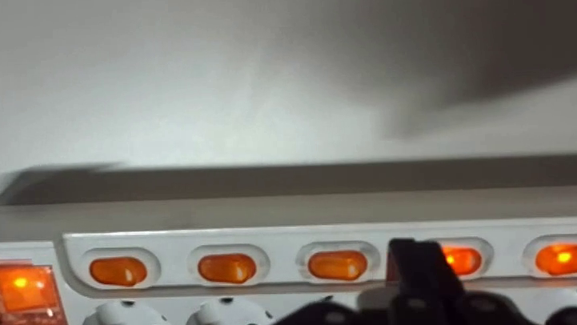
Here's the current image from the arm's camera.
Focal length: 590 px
**Question:** Work out how far the big red-orange switch @ (24, 294) is from the camera's viewpoint. Tell me briefly.
**Answer:** Looks like 22.9 centimeters.

**Question:** is point (354, 124) further away than 60 centimeters from cam
(Y/N)
**Answer:** N

**Question:** Tell me how far into the scene point (353, 214) sits, measured from the camera. Tell me briefly.
**Answer:** 22.1 centimeters.

**Question:** Depth of point (258, 238) from the viewer? Tell me briefly.
**Answer:** Around 21.7 centimeters.

**Question:** What is the distance between the big red-orange switch @ (24, 294) and point (353, 214), measured point to point? Tell me briefly.
**Answer:** ~13.1 centimeters

**Question:** Find the distance between point (531, 142) and the camera. Tell me briefly.
**Answer:** Maybe 23.3 centimeters.

